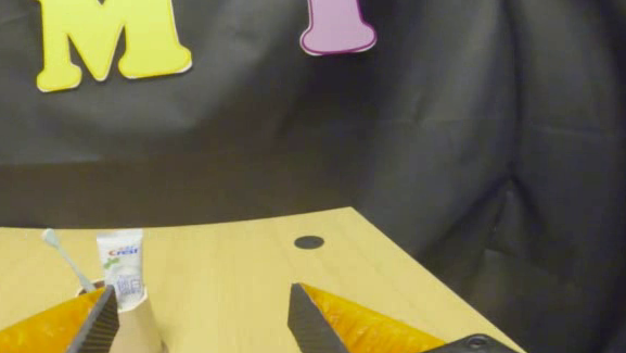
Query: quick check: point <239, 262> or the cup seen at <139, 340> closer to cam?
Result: cup seen at <139, 340>
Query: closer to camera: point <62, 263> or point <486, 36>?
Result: point <62, 263>
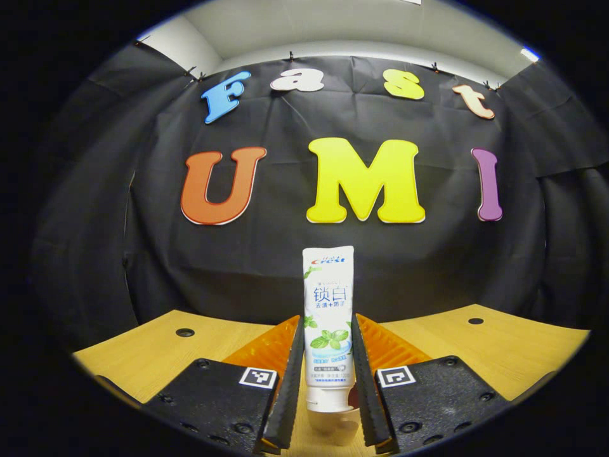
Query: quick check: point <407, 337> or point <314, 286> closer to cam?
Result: point <314, 286>
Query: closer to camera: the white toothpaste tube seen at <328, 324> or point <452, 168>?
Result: white toothpaste tube seen at <328, 324>
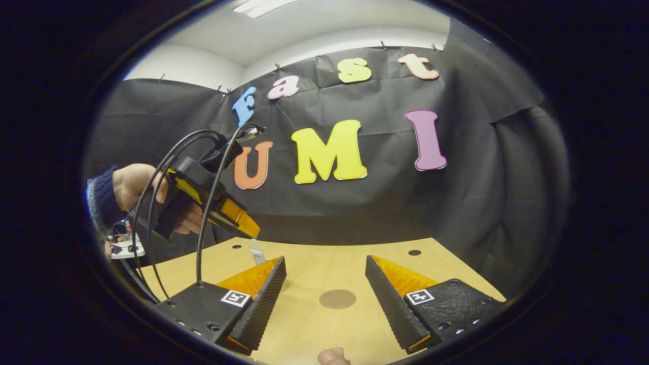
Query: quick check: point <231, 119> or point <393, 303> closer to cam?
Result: point <393, 303>
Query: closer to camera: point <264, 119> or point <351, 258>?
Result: point <351, 258>
